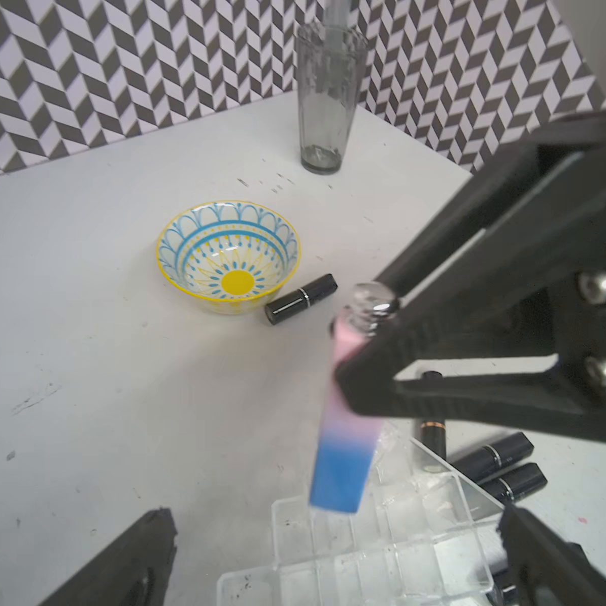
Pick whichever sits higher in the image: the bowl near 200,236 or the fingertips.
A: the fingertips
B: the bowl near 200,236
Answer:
B
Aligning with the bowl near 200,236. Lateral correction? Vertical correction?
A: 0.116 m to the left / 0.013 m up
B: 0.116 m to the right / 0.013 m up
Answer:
A
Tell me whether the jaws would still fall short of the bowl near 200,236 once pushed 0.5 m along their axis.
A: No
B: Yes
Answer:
A
